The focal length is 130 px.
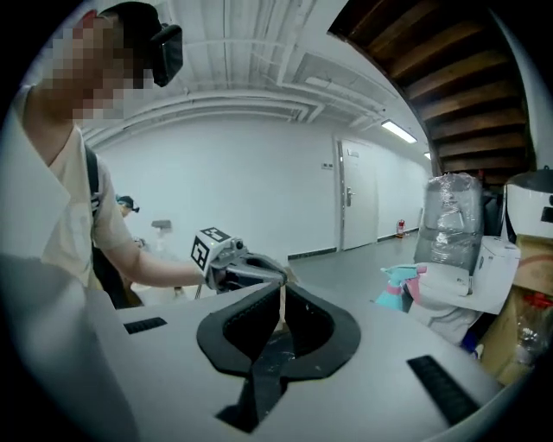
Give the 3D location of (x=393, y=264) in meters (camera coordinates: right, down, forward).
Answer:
(1.719, 0.679, 1.593)

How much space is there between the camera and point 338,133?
1997mm

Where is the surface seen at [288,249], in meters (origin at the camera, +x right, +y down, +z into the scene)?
(0.104, 0.459, 2.003)

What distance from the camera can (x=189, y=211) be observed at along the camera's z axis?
1.647m

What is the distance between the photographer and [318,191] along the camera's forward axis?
2.027 metres

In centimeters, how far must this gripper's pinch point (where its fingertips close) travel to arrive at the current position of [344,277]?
177.1

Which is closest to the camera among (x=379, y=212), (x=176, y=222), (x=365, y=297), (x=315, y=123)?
(x=365, y=297)

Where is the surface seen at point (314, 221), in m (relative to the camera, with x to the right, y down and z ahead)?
(0.523, 0.016, 2.063)

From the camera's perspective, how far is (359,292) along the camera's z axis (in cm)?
122.3

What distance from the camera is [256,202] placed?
72.10 inches

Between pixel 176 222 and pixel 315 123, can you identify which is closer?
pixel 176 222

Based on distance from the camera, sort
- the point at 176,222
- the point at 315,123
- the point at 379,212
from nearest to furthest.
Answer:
the point at 176,222 < the point at 315,123 < the point at 379,212

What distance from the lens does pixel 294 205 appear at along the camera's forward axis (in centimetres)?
195.9

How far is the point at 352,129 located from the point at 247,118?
195.3 cm

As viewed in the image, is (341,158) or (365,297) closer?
(365,297)

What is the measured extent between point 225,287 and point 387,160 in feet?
11.697

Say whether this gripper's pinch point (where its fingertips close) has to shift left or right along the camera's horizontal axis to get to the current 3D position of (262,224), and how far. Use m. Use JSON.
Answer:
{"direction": "left", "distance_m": 0.271}

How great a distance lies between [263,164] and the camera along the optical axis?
5.904ft

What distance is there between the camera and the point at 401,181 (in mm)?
2467

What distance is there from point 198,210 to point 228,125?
4.342 ft

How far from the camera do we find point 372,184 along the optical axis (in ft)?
7.373

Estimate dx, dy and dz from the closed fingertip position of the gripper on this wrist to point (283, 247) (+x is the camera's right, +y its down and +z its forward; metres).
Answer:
(0.044, 0.360, 1.875)

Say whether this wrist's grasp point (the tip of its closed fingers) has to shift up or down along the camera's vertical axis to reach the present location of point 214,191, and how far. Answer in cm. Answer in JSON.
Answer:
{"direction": "up", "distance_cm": 46.3}

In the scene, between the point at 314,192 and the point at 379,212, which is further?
the point at 379,212

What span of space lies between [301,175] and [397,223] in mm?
2706

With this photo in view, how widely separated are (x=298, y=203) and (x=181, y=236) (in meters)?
1.819

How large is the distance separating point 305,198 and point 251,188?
832mm
